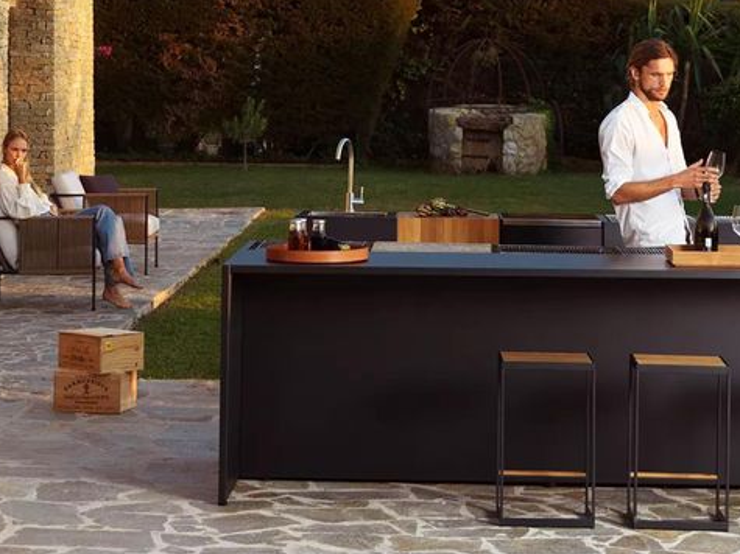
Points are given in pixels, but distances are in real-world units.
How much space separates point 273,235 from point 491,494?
9810 mm

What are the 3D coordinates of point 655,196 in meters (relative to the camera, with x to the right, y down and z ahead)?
(1.20, -0.34, 7.82)

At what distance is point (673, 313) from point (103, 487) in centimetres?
232

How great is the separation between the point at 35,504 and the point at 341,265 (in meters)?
1.45

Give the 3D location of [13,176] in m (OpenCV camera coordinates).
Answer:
(-2.31, -0.65, 12.12)

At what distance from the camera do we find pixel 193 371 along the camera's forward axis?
10.2 meters

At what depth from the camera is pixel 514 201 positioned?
20.3m

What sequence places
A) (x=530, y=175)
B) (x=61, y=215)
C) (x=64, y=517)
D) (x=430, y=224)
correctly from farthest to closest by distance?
1. (x=530, y=175)
2. (x=61, y=215)
3. (x=430, y=224)
4. (x=64, y=517)

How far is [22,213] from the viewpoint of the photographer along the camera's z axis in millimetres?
12087

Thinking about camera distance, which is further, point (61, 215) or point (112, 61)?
point (112, 61)

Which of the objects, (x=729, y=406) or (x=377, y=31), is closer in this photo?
(x=729, y=406)

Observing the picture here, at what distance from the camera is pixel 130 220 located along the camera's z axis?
13.8 meters

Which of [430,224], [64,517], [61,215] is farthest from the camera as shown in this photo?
[61,215]

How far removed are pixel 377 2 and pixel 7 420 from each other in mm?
16430

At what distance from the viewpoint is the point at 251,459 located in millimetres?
7364

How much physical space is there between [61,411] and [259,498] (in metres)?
1.92

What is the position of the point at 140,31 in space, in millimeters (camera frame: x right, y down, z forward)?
(-2987, -3202, 24349)

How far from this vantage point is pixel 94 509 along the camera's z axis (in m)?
6.96

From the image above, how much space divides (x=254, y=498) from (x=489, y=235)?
3.17m

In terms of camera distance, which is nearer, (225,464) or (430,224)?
(225,464)

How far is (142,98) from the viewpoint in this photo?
81.1ft

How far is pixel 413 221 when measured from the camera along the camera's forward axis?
9876mm

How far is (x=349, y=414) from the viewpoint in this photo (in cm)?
732
